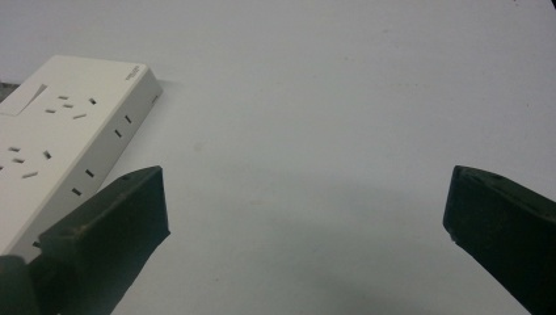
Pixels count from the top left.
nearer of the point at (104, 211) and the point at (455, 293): point at (104, 211)
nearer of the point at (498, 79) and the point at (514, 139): point at (514, 139)
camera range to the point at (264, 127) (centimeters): 19.6
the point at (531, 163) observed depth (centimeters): 16.6
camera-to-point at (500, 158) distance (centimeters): 17.0
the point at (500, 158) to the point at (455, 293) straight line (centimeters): 9.0
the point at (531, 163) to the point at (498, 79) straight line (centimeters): 7.5
